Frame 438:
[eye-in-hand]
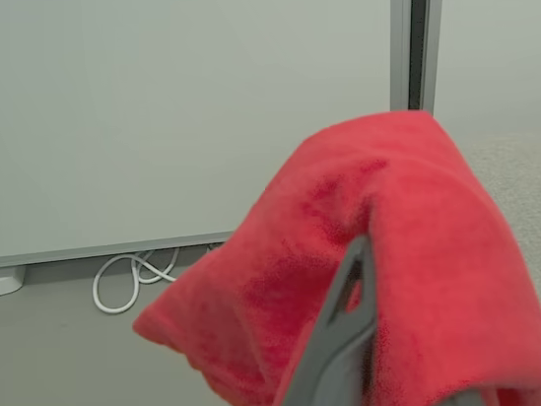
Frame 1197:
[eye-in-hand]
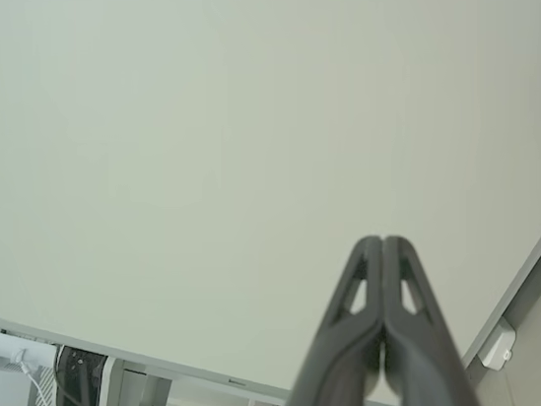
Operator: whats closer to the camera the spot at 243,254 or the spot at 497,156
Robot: spot at 497,156
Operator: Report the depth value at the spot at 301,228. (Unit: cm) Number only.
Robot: 80.9
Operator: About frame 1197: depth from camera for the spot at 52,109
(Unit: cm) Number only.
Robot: 77.5
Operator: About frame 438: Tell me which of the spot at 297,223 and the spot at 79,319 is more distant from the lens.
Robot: spot at 79,319
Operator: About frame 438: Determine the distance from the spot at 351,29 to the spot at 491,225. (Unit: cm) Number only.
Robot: 67.2
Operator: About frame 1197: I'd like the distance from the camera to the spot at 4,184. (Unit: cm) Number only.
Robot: 85.1
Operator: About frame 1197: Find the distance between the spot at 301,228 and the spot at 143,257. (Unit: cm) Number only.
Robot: 27.5
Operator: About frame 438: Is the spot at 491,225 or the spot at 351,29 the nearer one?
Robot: spot at 491,225
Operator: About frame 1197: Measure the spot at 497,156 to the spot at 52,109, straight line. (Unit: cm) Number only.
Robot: 65.5
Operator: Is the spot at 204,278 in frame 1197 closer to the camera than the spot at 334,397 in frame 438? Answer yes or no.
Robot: No.
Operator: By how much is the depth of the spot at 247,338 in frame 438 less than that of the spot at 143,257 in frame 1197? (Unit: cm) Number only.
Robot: 76.2
